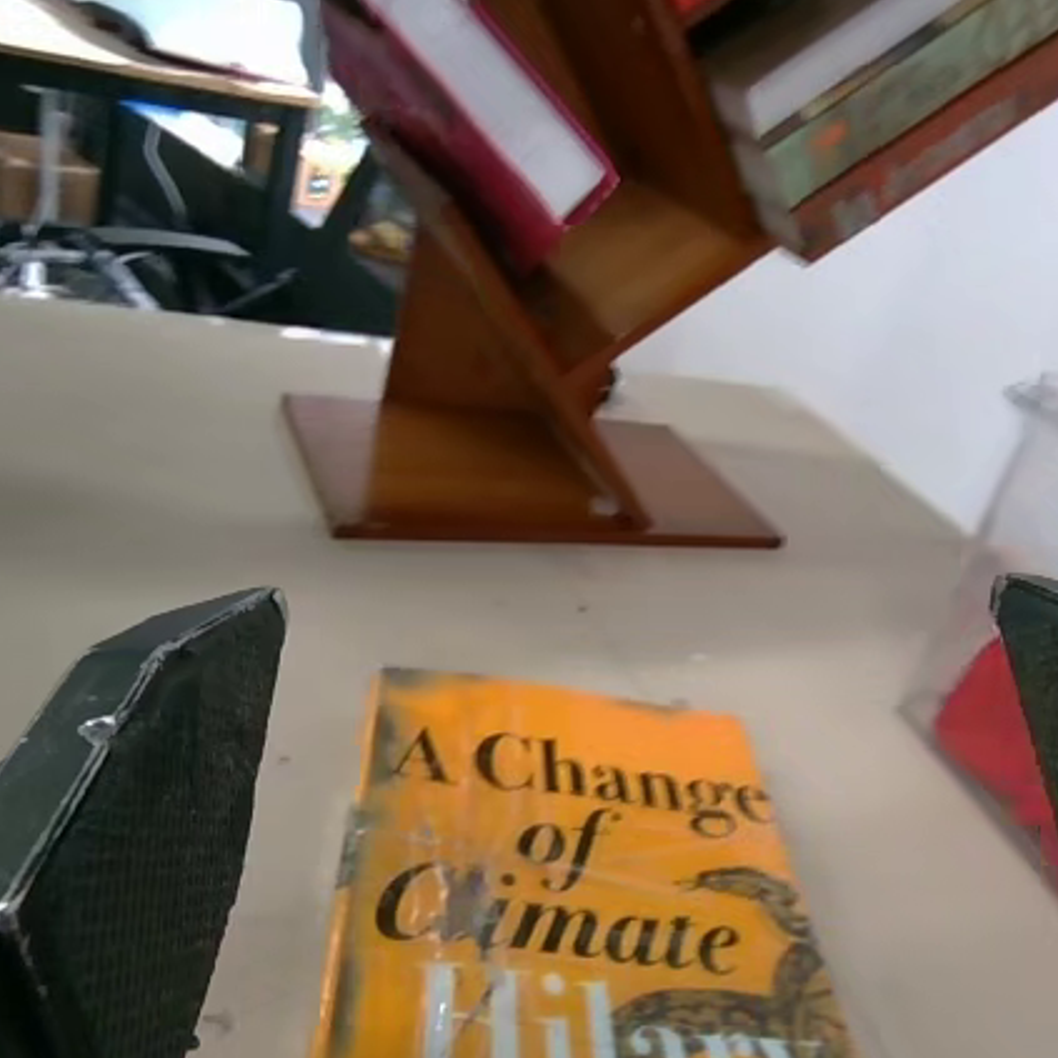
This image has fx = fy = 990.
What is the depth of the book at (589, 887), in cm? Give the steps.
Actual span: about 15.1 cm
Endpoints: (338, 887), (794, 887)
Span in pixels = 794 - 338 = 456 px
Distance from the camera = focal length * actual span / span in pixels = 990 * 15.1 / 456 = 32.8 cm
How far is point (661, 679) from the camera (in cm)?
47.2
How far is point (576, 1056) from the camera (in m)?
0.262
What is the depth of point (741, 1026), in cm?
28.2
